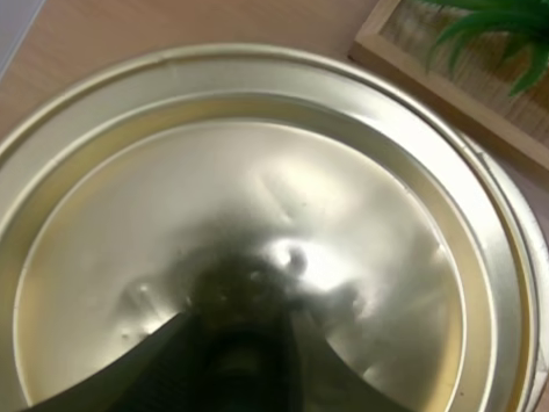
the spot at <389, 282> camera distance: 139 mm
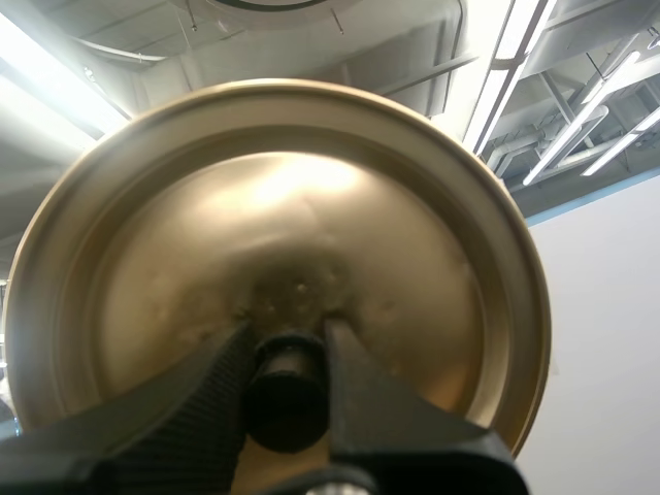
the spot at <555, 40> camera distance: 2330 mm
